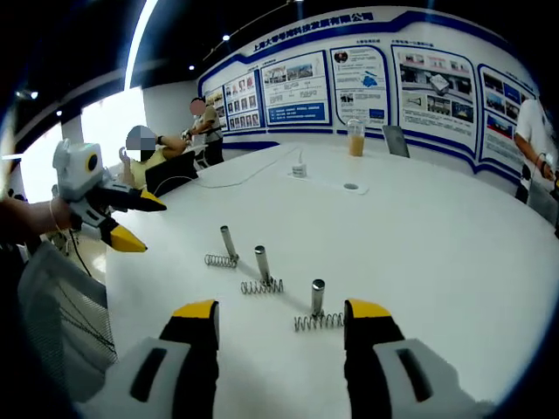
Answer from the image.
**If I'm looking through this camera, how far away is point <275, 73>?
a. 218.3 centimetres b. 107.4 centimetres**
a.

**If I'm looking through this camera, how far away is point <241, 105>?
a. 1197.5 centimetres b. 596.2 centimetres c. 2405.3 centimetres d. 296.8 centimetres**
d.

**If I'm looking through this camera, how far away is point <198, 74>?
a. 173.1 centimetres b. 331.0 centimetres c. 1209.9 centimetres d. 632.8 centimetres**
b.

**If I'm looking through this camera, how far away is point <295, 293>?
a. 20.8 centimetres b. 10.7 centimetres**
a.

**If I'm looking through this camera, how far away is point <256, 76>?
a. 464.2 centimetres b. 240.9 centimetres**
b.

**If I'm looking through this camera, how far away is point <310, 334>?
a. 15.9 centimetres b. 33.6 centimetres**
a.

